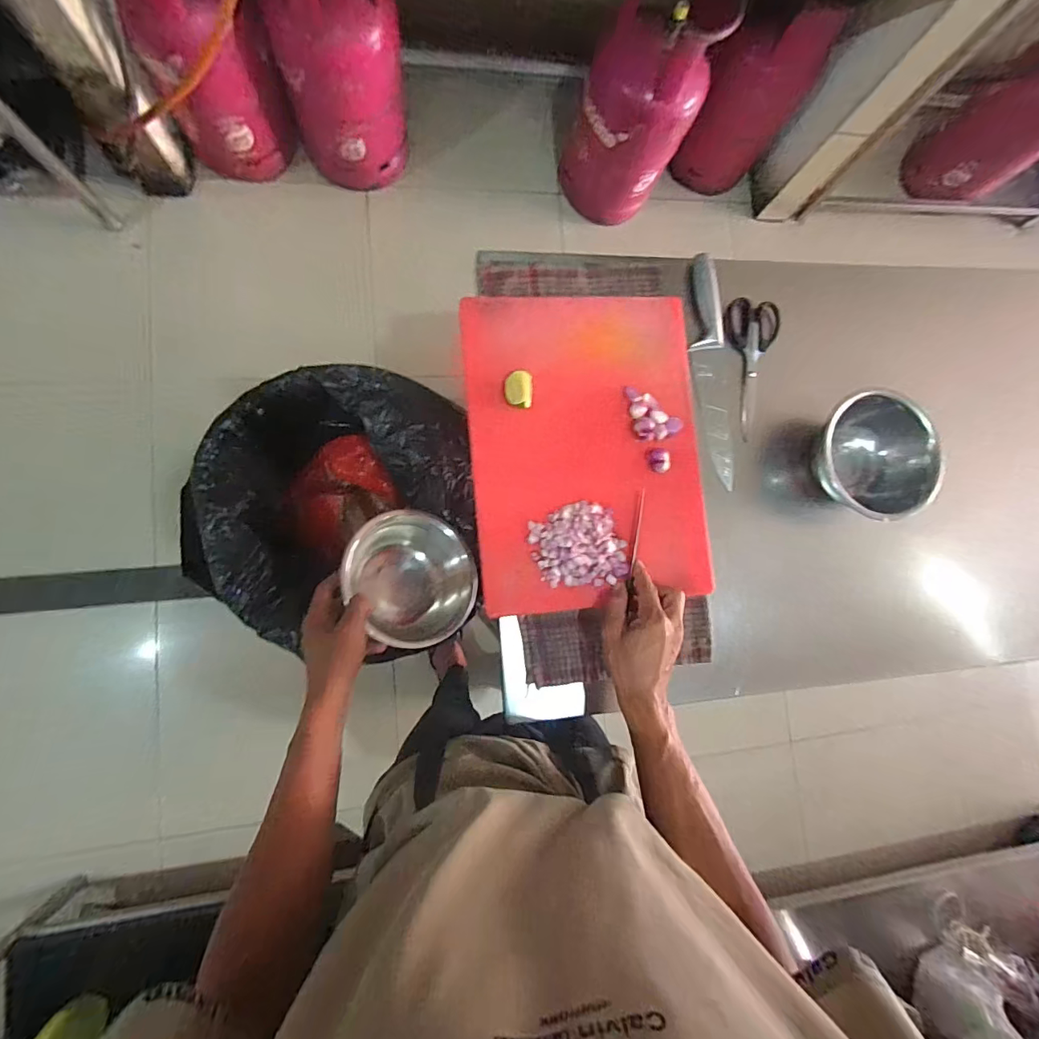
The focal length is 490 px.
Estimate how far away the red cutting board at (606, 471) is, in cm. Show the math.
Opposite edges: (586, 297), (586, 609)
Real span across the view: about 38.2 cm
Span in pixels = 609 - 297 = 312 px
Distance = focal length * real span / span in pixels = 490 * 38.2 / 312 = 60.0 cm
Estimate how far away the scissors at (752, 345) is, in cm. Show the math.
Opposite edges: (745, 297), (745, 440)
Real span across the view: about 19.6 cm
Span in pixels = 440 - 297 = 143 px
Distance = focal length * real span / span in pixels = 490 * 19.6 / 143 = 67.2 cm
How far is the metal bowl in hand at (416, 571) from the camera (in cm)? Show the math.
Opposite edges: (406, 509), (406, 650)
Real span across the view: about 18.9 cm
Span in pixels = 650 - 509 = 141 px
Distance = focal length * real span / span in pixels = 490 * 18.9 / 141 = 65.7 cm
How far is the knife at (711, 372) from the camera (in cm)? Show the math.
Opposite edges: (703, 254), (725, 490)
Real span across the view: about 32.0 cm
Span in pixels = sqrt((725 - 703)^2 + (490 - 254)^2) = 237 px
Distance = focal length * real span / span in pixels = 490 * 32.0 / 237 = 66.2 cm
